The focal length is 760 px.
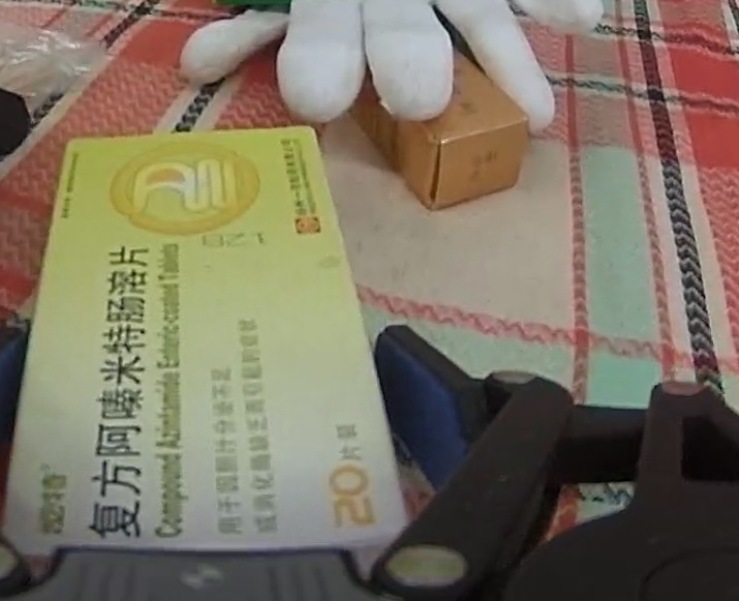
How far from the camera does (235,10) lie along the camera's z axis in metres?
0.282

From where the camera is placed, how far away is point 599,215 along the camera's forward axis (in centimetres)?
21.3

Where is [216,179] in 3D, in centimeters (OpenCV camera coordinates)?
(-3.2, -2.5, 15.8)

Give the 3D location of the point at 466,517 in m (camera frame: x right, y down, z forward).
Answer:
(0.010, 0.021, 0.072)

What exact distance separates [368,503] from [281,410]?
21 mm

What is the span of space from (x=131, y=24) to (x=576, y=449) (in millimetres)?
246

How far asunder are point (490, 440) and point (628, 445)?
0.020 meters

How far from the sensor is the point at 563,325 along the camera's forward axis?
18.4cm

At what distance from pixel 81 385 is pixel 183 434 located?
0.063ft

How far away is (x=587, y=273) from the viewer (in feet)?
0.646

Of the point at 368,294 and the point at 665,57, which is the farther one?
the point at 665,57

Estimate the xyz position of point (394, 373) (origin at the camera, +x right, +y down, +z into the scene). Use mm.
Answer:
(4, 12, 131)

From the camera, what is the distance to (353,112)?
23.6 centimetres

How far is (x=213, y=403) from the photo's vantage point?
119mm

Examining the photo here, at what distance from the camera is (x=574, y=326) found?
0.183m

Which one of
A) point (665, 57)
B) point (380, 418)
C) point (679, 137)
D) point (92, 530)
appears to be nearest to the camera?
point (92, 530)

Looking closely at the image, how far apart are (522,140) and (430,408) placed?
0.375ft

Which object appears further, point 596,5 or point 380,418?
point 596,5

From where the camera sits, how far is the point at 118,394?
0.386 ft

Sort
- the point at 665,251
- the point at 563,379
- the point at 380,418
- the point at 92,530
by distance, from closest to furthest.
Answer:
the point at 92,530 → the point at 380,418 → the point at 563,379 → the point at 665,251

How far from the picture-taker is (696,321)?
0.187m

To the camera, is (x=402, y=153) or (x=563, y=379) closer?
(x=563, y=379)

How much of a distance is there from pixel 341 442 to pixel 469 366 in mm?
61
